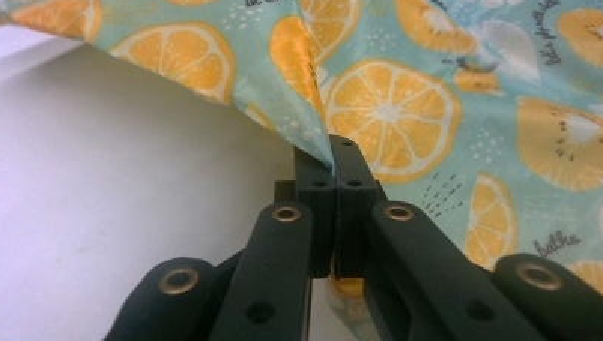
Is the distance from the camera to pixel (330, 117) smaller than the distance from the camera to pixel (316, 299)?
no
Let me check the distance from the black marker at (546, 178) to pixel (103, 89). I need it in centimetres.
I can't tell, because I don't see any black marker.
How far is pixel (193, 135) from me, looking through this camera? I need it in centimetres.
approx. 16 cm
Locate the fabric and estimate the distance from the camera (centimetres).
(405, 105), 17 cm
